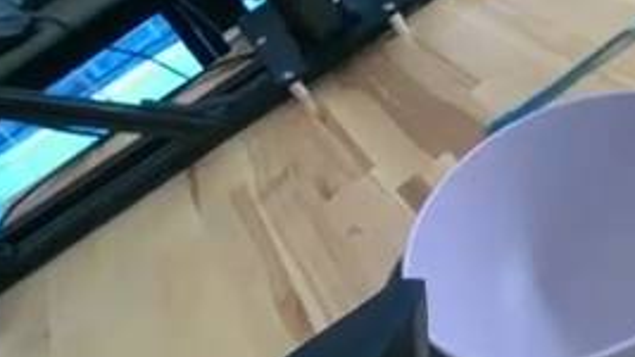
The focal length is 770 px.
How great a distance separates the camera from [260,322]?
0.515 m

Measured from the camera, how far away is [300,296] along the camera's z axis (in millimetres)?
512

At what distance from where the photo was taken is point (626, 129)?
0.344m

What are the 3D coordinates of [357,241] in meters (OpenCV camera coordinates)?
(0.028, 0.042, 0.521)

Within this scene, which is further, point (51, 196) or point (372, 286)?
point (51, 196)

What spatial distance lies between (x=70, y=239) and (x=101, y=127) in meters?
0.102

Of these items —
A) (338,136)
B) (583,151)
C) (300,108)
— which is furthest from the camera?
(300,108)

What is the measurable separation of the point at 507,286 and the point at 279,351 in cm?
17.0

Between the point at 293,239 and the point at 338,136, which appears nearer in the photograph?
the point at 293,239

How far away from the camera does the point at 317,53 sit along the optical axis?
726 mm

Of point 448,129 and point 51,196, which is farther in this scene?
point 51,196

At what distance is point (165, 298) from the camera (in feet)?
1.958

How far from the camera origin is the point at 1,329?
2.288 ft

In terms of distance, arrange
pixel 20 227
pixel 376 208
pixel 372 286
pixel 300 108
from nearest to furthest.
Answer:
pixel 372 286 → pixel 376 208 → pixel 300 108 → pixel 20 227

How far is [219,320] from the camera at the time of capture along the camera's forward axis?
0.542 metres

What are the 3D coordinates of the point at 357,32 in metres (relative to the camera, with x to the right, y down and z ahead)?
(0.039, -0.133, 0.719)

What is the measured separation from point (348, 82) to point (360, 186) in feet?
0.528

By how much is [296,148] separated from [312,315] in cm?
20.3

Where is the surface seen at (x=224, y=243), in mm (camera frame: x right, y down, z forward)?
(-65, 49, 609)

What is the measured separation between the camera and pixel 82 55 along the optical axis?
1.114 metres

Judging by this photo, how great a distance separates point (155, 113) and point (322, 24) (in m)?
0.165

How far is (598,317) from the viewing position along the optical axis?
344 millimetres

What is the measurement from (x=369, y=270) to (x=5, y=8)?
99.7 cm
